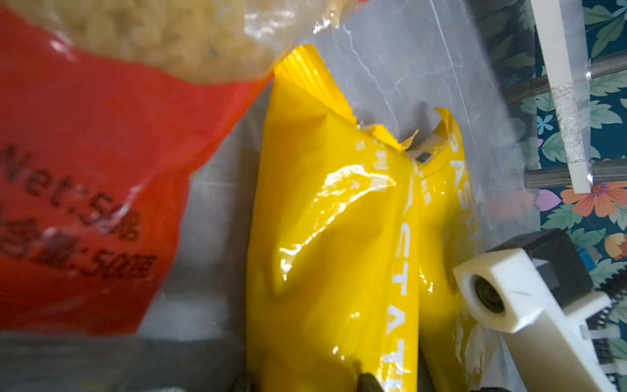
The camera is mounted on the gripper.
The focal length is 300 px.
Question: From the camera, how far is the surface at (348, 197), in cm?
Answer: about 9.4 cm

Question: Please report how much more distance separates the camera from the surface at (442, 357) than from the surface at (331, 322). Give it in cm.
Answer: about 9.1 cm

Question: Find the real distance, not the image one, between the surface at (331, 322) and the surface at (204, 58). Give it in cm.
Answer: about 6.8 cm

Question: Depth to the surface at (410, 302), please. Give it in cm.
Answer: about 12.3 cm

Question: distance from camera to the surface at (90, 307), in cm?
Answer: about 5.7 cm

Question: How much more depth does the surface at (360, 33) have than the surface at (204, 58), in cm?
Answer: about 9.9 cm

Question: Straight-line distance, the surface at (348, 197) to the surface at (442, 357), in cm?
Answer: about 13.5 cm

